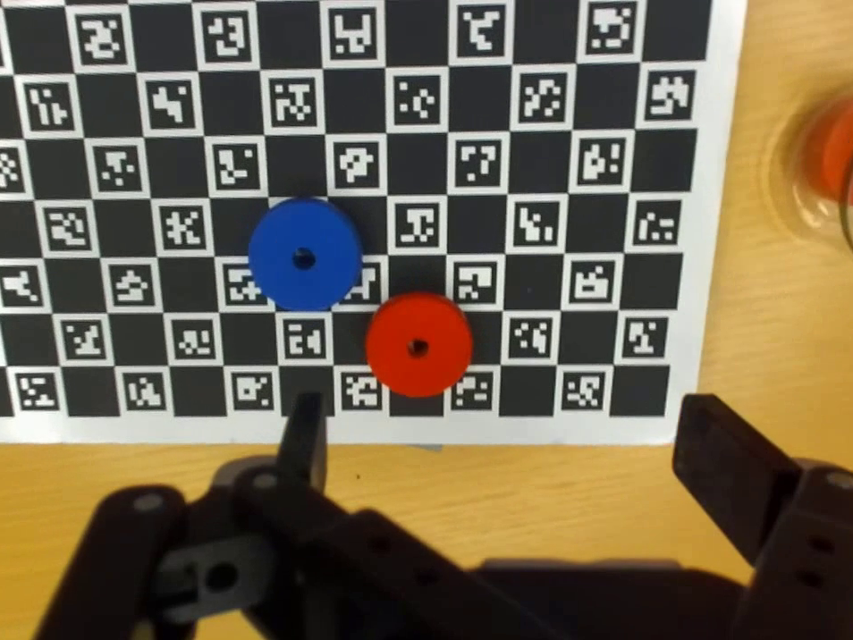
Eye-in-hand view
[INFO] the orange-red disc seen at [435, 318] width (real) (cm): 3.6
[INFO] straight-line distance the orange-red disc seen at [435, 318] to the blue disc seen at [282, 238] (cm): 5.7
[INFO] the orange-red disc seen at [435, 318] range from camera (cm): 22.0
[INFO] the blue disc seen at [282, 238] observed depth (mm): 215
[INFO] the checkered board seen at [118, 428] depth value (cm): 24.7
